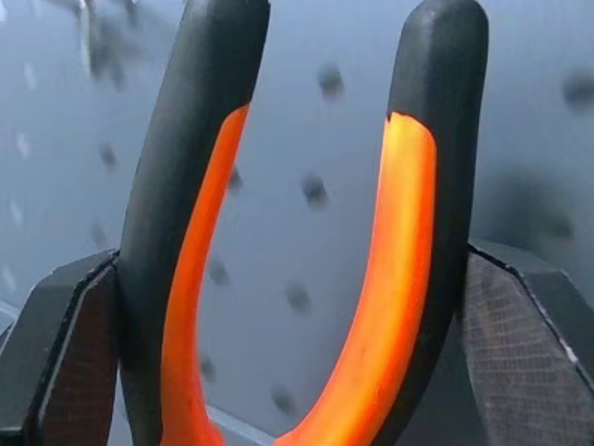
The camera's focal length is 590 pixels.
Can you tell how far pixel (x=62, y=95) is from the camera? 166 mm.
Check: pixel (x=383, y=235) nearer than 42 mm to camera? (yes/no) No.
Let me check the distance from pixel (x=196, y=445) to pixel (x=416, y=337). 38 mm.
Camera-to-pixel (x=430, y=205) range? 86 mm.
